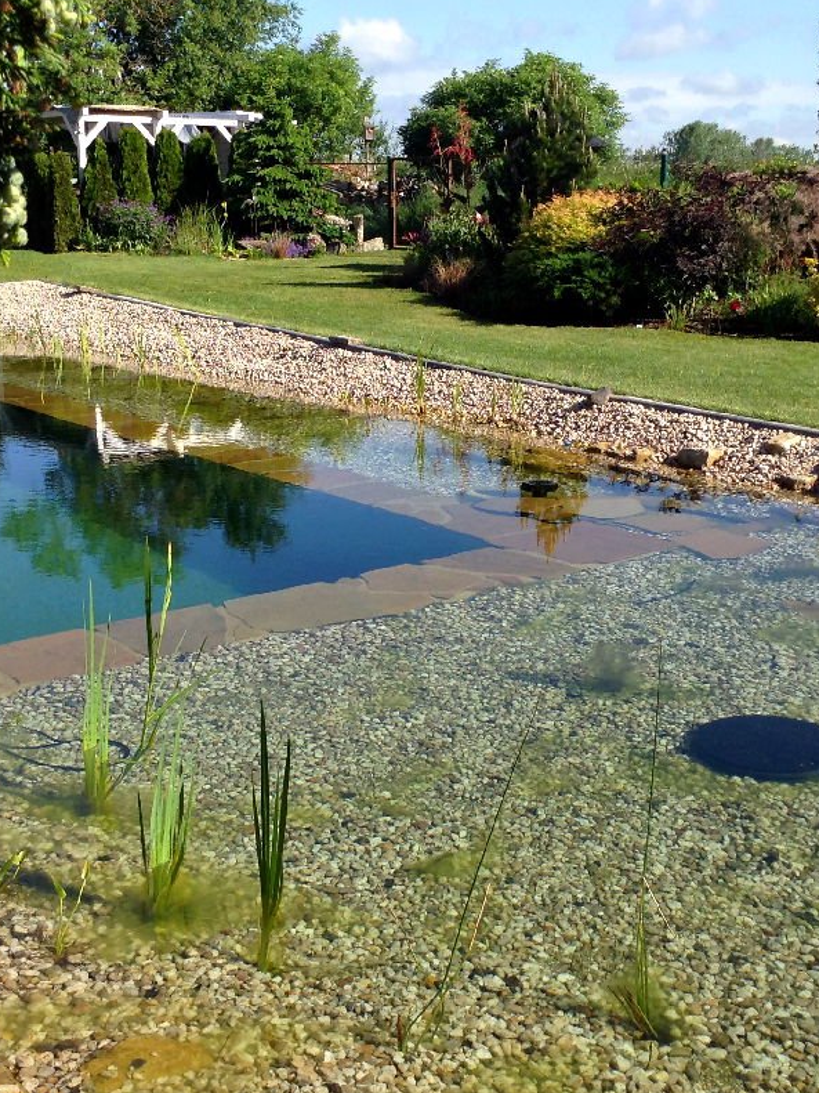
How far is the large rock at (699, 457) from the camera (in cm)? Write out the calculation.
Edge pixels: (670, 458), (723, 458)
Real span ~ 36.0 cm
Span in pixels = 723 - 670 = 53 px
Focal length ~ 1350 px
Distance from the camera = focal length * real span / span in pixels = 1350 * 36.0 / 53 = 917.0 cm
